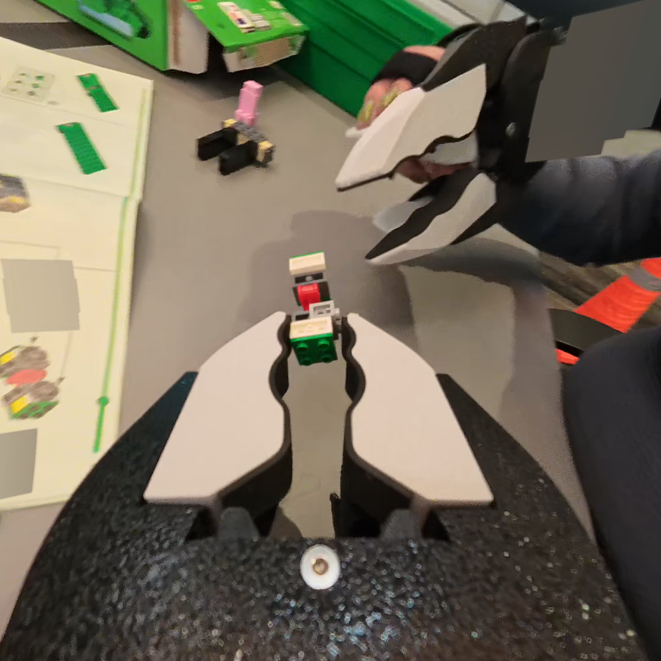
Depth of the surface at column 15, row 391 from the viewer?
132 millimeters

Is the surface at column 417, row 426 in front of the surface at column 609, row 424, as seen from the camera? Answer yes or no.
yes

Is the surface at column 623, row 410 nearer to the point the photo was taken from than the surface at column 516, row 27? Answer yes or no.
no

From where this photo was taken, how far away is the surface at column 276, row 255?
253 millimeters

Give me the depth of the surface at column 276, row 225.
276 millimeters

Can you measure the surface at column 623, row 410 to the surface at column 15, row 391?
349 millimeters

